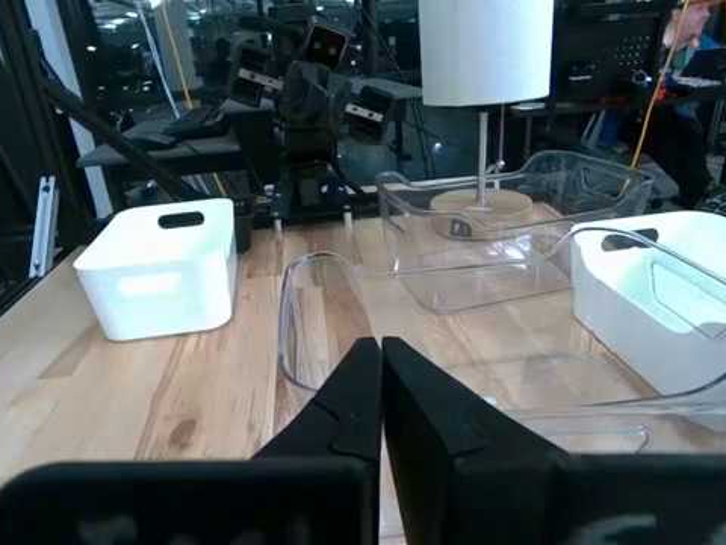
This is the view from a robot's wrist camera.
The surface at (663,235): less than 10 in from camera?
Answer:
nope
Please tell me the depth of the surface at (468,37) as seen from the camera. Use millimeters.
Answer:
548
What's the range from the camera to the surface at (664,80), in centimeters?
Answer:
238.2
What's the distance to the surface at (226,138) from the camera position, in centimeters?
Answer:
117.8
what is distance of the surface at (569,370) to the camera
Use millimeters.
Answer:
394
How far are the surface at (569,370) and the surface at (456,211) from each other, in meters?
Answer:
0.323
